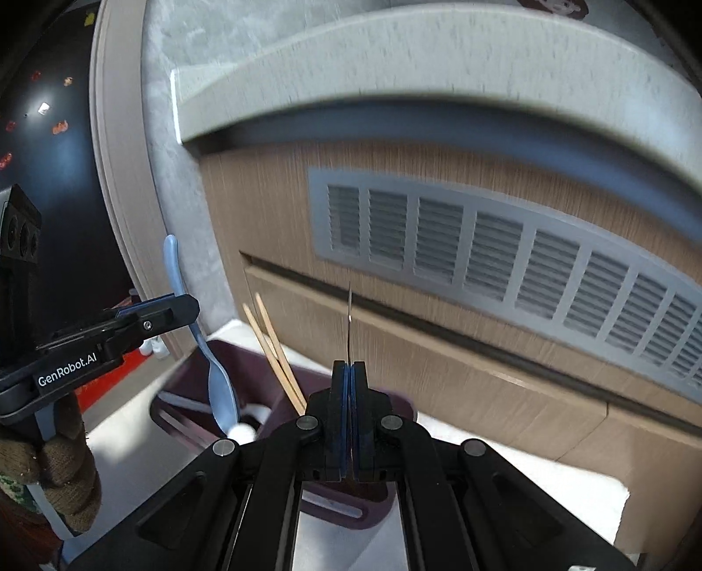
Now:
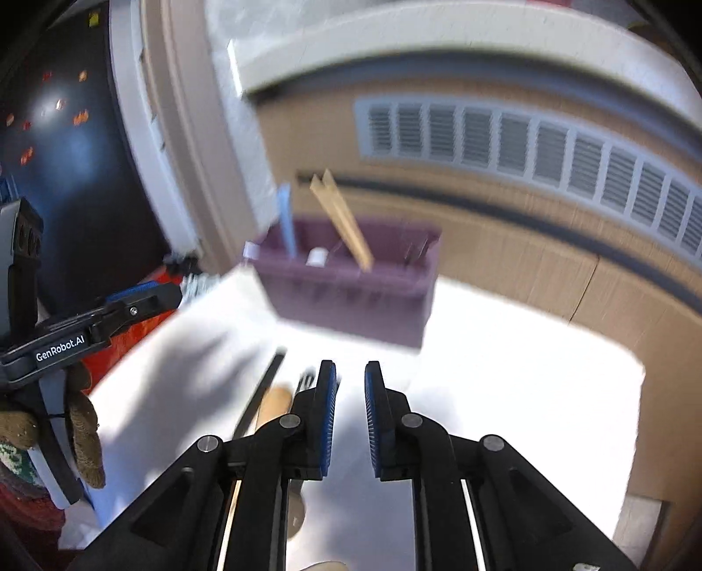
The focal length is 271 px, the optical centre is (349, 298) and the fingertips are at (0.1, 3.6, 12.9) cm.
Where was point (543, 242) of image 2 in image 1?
[538, 385]
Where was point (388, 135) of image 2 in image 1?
[349, 226]
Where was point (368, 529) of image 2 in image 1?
out of view
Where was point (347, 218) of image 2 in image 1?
[283, 368]
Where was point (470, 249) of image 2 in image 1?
[454, 389]
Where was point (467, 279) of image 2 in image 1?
[446, 419]
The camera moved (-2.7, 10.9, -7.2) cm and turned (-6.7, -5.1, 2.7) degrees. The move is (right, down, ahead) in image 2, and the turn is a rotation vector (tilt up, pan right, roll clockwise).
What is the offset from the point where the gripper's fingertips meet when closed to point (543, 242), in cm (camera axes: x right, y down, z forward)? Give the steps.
In image 1: (538, 385)
Lens distortion: too large to triangulate
Depth by eye ≈ 23.0 cm
Right of the camera ≈ 20.7 cm
Down from the camera ≈ -6.0 cm
Offset = (right, down, depth) - fingertips = (20.7, -6.0, 23.0) - (0.1, 3.6, 12.9) = (20.6, -9.6, 10.1) cm
Between the fingers? no
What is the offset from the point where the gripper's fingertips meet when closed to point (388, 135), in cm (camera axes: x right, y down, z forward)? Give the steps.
In image 1: (349, 226)
Lens distortion: too large to triangulate
Depth by eye ≈ 26.7 cm
Right of the camera ≈ 4.5 cm
Down from the camera ≈ -18.6 cm
Offset = (right, down, depth) - fingertips = (4.5, -18.6, 26.7) - (0.1, 3.6, 12.9) = (4.4, -22.2, 13.8) cm
Between the fingers? no
